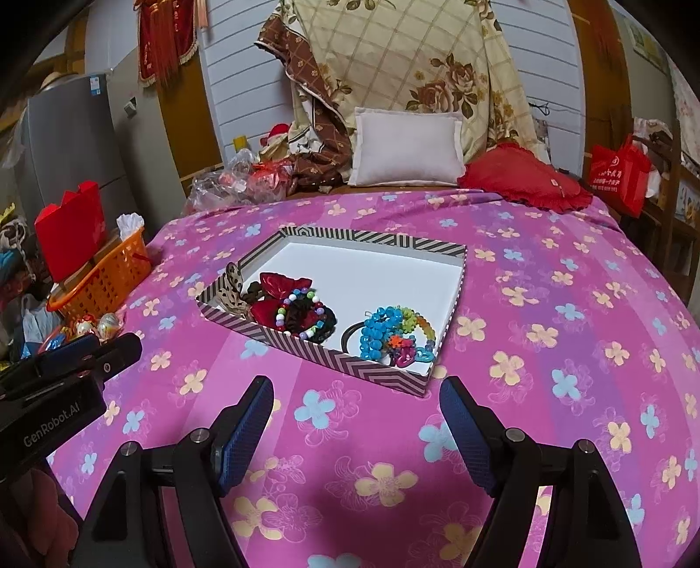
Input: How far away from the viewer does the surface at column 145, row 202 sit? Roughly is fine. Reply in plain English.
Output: From the viewpoint of this photo, the surface at column 145, row 202 is 128 cm away.
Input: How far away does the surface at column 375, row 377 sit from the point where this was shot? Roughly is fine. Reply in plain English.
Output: The surface at column 375, row 377 appears at a camera distance of 24 cm.
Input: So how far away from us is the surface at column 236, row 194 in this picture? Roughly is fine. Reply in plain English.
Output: The estimated depth of the surface at column 236, row 194 from the camera is 84 cm.
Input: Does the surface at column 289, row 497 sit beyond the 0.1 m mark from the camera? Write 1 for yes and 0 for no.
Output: 1
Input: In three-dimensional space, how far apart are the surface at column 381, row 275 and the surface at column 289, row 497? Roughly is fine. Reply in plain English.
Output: A straight line from the surface at column 381, row 275 to the surface at column 289, row 497 would be 30 cm long.
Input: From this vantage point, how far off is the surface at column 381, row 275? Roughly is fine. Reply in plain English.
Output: The range from the camera to the surface at column 381, row 275 is 37 cm.
